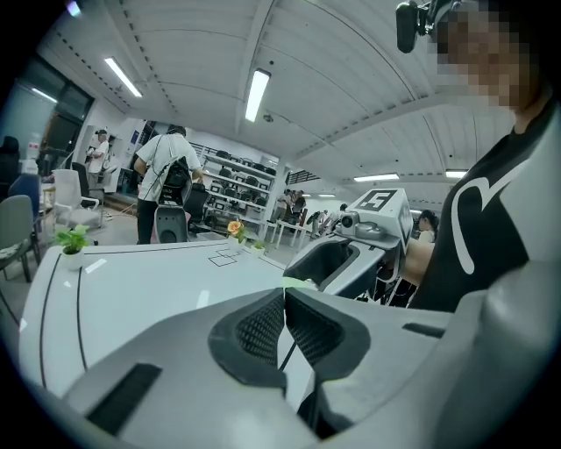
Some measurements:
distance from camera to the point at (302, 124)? ~2.38 meters
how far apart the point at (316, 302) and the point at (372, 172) ~4.28 meters
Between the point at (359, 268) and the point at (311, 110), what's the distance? ~2.77 meters
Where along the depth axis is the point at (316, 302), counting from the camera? ~0.08 meters
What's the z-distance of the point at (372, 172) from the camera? ~3.20 meters
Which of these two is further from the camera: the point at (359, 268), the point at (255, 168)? The point at (255, 168)
